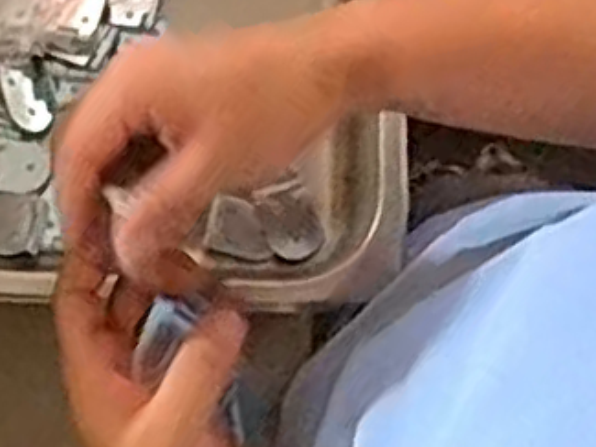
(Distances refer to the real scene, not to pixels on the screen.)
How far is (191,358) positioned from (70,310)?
0.183 feet

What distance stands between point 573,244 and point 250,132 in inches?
4.91

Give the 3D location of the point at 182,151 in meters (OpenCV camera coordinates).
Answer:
(-0.044, -0.027, 0.400)

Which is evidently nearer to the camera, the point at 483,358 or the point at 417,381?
the point at 483,358

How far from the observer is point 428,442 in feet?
1.157

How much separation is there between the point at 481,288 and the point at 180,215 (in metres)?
0.114

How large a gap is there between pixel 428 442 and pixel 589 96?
0.477ft

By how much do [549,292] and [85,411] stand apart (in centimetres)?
18.7

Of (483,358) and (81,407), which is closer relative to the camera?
(483,358)

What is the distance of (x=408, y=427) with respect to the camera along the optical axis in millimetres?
375

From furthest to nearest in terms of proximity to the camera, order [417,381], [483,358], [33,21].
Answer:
[33,21] > [417,381] > [483,358]

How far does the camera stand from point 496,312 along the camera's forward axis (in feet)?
1.211

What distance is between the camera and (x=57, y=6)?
58.9 cm

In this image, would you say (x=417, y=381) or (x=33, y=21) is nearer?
(x=417, y=381)

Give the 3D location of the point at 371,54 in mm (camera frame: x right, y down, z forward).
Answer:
(27, -64, 407)

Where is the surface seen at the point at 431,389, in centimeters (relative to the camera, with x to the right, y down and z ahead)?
(4.5, 5.7, 37.7)

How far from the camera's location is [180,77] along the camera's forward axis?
15.69 inches

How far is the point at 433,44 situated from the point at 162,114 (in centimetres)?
10.5

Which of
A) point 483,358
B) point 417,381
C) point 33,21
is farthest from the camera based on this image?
point 33,21

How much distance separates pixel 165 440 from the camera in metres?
0.406

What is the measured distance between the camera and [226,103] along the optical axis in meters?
0.401

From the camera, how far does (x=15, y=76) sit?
589mm

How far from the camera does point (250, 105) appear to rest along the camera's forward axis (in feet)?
1.321
